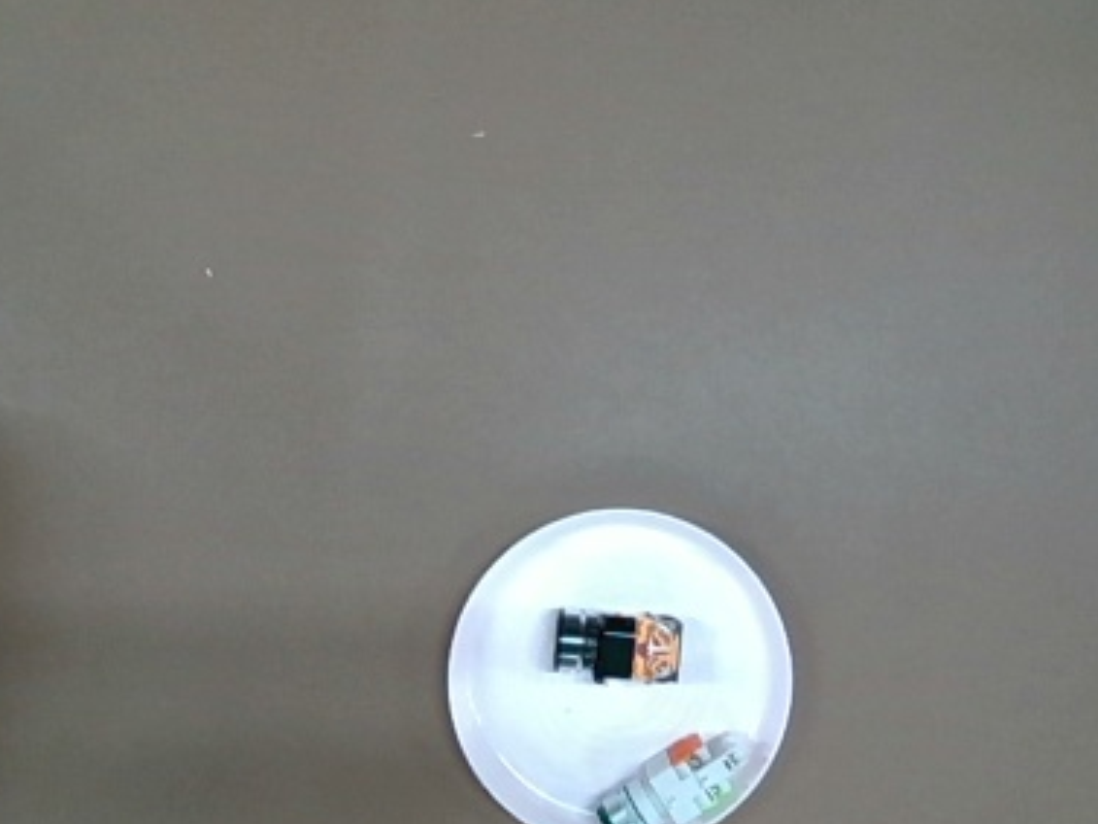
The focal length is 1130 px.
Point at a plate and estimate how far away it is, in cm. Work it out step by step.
Pixel: (551, 741)
Opposite edges: (449, 681), (790, 681)
Size in pixels = 790 - 449 = 341 px
Actual size ≈ 18.4 cm
Distance from the camera = focal length * actual size / size in pixels = 1130 * 18.4 / 341 = 61.0 cm
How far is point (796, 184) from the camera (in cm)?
62.1
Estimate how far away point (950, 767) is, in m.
0.619
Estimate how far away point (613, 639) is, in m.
0.590
